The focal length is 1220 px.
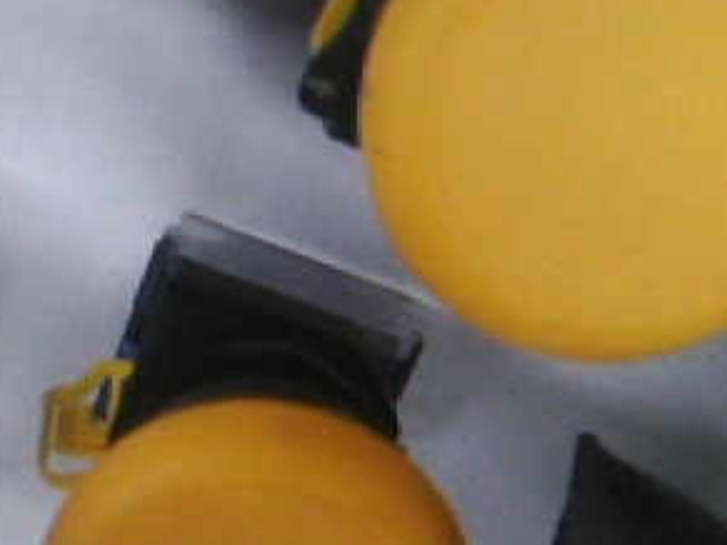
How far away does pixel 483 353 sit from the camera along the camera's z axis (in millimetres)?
180

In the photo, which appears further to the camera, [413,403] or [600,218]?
[413,403]

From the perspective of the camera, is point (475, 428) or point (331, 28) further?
point (475, 428)

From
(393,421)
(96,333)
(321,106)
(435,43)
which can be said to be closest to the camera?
(435,43)

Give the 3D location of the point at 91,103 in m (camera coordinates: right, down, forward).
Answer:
(-0.037, -0.023, 0.166)

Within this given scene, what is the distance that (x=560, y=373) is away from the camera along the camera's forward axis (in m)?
0.181

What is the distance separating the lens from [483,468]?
7.24 inches

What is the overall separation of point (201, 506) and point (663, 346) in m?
0.040

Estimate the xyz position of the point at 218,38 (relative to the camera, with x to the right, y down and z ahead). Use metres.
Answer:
(-0.020, -0.032, 0.165)

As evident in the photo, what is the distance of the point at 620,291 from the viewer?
98 millimetres

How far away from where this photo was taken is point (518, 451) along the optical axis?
18.4cm

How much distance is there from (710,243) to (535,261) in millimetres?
13

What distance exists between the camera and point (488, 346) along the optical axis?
0.588 feet

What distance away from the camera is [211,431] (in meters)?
0.101

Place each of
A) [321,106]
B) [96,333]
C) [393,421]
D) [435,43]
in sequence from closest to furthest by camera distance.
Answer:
1. [435,43]
2. [321,106]
3. [393,421]
4. [96,333]

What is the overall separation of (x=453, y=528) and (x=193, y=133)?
81 millimetres

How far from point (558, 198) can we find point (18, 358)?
10.3 centimetres

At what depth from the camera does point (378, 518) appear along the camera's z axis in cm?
10.2

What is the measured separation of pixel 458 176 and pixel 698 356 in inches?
3.87

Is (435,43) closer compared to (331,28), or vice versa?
(435,43)

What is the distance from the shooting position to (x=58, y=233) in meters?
0.170

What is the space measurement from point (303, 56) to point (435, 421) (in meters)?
0.057

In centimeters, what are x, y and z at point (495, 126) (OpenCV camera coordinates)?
(1.0, -1.1, 9.4)
